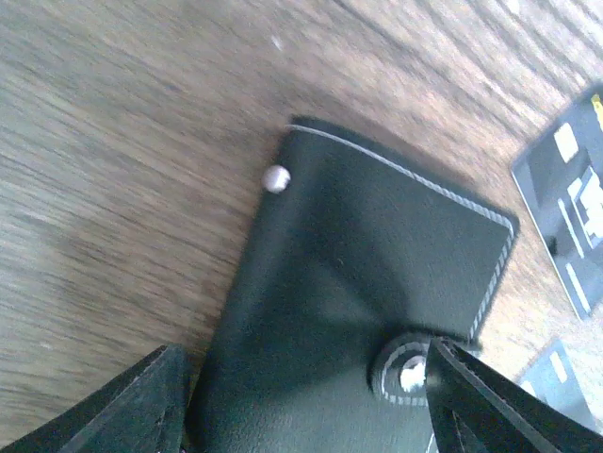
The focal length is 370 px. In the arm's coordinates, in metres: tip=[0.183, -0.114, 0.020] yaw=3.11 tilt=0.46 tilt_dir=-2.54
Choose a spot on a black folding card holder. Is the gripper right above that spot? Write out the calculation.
Black folding card holder: at (371, 252)
Going straight down, the gripper lands at: (307, 364)
Gap right in the image ≈ 0.018 m
Gap up in the image ≈ 0.028 m
Image right, in the arm's axes = (cos(yaw), sin(yaw)) = (cos(3.11), sin(3.11)) = (-1.000, 0.032)
Image up, in the arm's axes = (-sin(yaw), cos(yaw)) = (-0.032, -1.000)
Move = gap right * image right + gap up * image up = 0.018 * (-1.000, 0.032) + 0.028 * (-0.032, -1.000) = (-0.019, -0.027) m
Goal = tip + move = (0.183, -0.114) + (-0.019, -0.027) = (0.164, -0.141) m
Distance to move = sqrt((-0.019)^2 + (-0.027)^2) = 0.033 m
Lined up (within 0.02 m)? 0.033 >= 0.02, so no
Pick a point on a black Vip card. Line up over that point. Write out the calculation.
Black Vip card: at (558, 174)
Going straight down, the gripper lands at: (307, 364)
Gap right in the image ≈ 0.107 m
Gap up in the image ≈ 0.046 m
Image right, in the arm's axes = (cos(yaw), sin(yaw)) = (cos(3.11), sin(3.11)) = (-1.000, 0.032)
Image up, in the arm's axes = (-sin(yaw), cos(yaw)) = (-0.032, -1.000)
Move = gap right * image right + gap up * image up = 0.107 * (-1.000, 0.032) + 0.046 * (-0.032, -1.000) = (-0.108, -0.043) m
Goal = tip + move = (0.183, -0.114) + (-0.108, -0.043) = (0.075, -0.157) m
Distance to move = sqrt((-0.108)^2 + (-0.043)^2) = 0.116 m
Already lined up (within 0.02 m)? 0.116 >= 0.02, so no
